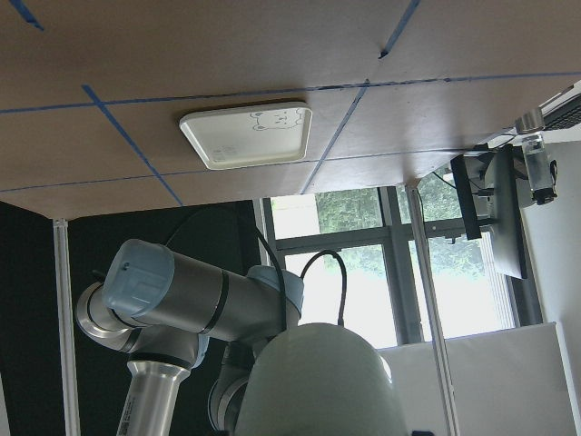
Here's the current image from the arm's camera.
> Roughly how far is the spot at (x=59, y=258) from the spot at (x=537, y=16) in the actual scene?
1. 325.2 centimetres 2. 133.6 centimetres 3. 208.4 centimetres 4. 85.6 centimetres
2
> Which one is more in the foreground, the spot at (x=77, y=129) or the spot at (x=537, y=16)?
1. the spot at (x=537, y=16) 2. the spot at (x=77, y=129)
1
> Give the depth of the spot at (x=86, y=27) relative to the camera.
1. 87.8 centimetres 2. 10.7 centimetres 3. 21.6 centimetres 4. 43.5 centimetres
4
